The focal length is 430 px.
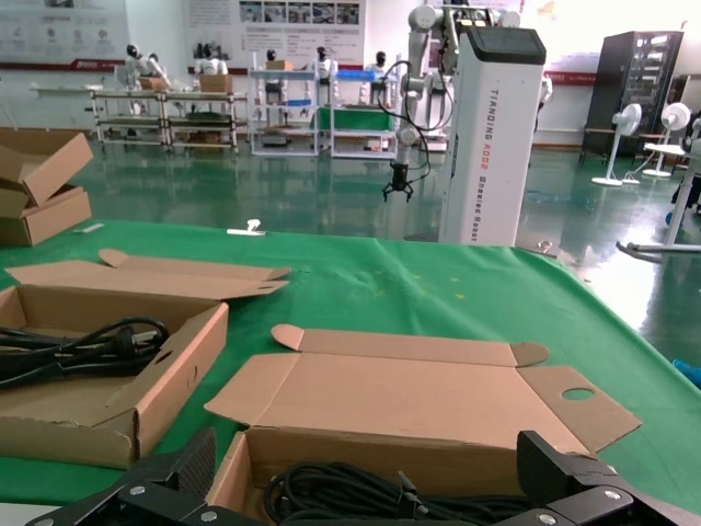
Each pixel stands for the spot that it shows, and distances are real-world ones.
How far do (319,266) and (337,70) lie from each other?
484.9cm

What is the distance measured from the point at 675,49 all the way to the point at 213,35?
5.09 m

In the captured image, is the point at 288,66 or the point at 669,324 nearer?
the point at 669,324

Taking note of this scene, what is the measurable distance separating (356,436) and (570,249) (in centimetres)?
273.0

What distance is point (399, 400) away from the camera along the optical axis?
36.1 cm

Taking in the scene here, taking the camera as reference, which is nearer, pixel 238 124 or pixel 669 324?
pixel 669 324

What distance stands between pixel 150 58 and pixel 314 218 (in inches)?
138.67

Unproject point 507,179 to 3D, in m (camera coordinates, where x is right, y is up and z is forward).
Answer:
(0.552, 0.305, 1.522)

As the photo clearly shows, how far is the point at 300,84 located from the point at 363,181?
1743mm

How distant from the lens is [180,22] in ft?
16.49

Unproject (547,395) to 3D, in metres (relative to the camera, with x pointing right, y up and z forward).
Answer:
(0.180, -0.120, 0.394)

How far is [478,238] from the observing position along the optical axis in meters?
1.58

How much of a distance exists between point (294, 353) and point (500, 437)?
22.3 cm

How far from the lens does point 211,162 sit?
445.9 centimetres

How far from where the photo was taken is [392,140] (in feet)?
15.63

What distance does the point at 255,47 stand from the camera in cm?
510.4

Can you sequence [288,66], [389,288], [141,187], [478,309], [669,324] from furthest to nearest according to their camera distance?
[288,66], [141,187], [669,324], [389,288], [478,309]

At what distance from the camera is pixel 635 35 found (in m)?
4.35

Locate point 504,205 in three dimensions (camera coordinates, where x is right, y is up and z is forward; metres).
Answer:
(0.551, 0.215, 1.554)

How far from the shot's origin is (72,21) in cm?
493.5

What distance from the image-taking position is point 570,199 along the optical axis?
12.409 ft

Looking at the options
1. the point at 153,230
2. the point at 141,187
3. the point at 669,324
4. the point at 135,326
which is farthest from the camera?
the point at 141,187

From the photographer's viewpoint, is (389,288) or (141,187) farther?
(141,187)
